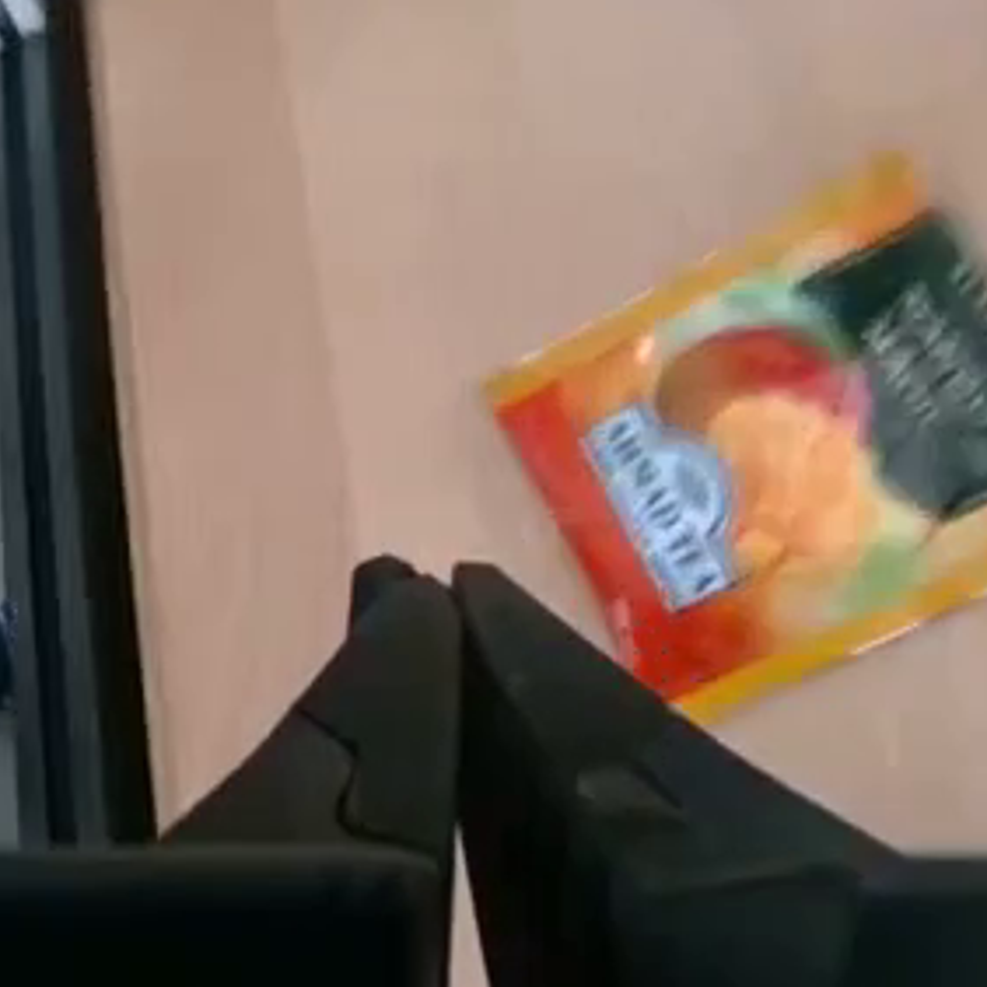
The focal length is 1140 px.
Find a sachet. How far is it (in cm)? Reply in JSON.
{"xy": [827, 442], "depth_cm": 17.7}
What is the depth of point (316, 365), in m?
0.222
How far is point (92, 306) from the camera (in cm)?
25.1
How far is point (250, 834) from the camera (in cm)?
5.8
